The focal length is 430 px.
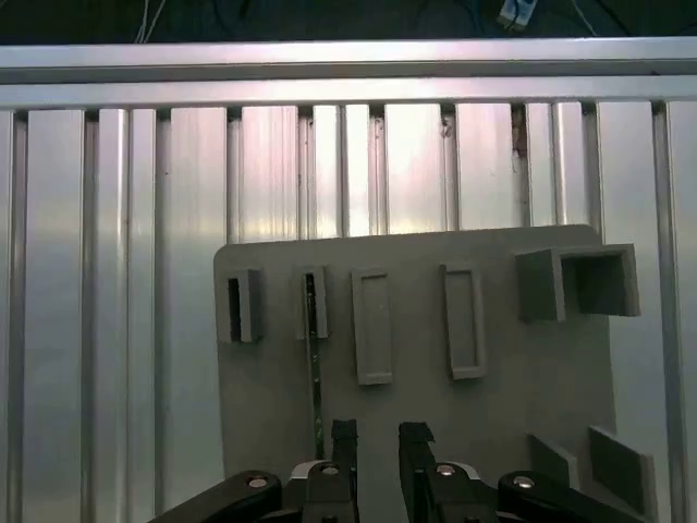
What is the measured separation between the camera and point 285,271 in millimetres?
227

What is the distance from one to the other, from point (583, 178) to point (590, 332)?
0.085 metres

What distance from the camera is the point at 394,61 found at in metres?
0.241

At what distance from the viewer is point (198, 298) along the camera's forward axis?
0.234 metres

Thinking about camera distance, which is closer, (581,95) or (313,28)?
(581,95)

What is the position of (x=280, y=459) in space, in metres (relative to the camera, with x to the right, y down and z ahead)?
(-0.034, 0.099, 0.223)

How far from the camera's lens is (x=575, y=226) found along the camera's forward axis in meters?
0.232

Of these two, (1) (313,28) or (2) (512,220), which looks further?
(1) (313,28)

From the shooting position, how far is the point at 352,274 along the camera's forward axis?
0.218m

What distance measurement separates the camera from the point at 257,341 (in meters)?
0.226

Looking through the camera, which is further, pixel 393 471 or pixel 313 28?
pixel 313 28

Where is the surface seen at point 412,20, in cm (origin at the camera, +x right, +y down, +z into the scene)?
(16.7, -63.0, 108.9)

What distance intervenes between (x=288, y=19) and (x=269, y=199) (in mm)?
1043

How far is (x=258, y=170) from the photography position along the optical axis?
23.8cm

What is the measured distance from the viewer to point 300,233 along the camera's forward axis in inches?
9.34

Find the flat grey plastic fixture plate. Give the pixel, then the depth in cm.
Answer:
(490, 402), 22.5 cm

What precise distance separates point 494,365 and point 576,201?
10.2 centimetres

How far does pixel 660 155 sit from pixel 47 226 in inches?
13.59
